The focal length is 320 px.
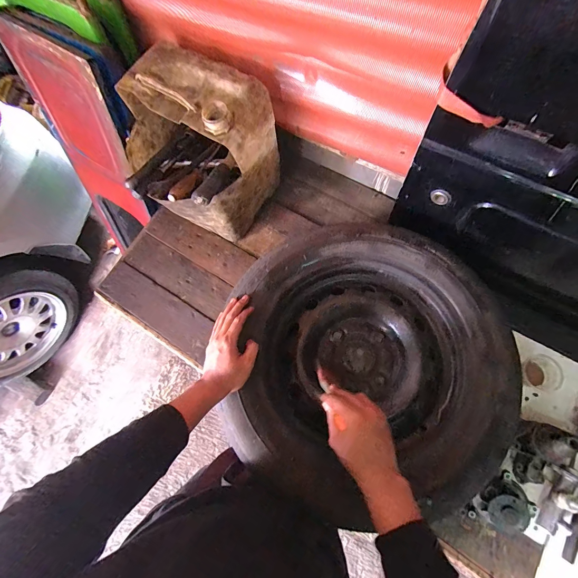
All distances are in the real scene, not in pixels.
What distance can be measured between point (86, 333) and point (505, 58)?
175.4cm

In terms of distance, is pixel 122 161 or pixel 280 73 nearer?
pixel 280 73

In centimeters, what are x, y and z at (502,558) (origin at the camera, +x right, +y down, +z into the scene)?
(38.9, 49.0, 58.6)

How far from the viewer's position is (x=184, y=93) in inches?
25.59

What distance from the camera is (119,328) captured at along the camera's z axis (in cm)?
154.1

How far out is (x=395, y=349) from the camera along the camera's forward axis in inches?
24.27

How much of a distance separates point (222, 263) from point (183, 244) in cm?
12.7

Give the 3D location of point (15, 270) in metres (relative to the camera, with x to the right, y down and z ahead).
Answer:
(-1.007, -0.067, 1.188)

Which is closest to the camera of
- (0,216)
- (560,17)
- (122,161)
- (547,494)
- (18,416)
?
(560,17)

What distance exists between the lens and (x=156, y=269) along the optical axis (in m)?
0.843

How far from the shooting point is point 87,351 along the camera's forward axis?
59.61 inches

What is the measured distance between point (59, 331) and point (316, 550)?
1.524m

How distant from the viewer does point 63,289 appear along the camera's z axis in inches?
55.77

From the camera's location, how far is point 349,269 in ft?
2.119

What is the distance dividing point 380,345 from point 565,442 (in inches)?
13.82

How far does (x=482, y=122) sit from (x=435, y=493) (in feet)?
1.760

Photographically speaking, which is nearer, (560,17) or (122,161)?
(560,17)

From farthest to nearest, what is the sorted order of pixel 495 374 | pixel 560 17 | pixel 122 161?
1. pixel 122 161
2. pixel 495 374
3. pixel 560 17

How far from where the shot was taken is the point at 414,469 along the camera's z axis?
511 mm

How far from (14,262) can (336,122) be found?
123.7 centimetres

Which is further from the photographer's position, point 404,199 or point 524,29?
point 404,199

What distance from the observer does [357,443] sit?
0.421 metres

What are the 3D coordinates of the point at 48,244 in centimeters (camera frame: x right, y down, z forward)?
(-96.7, -17.7, 129.8)
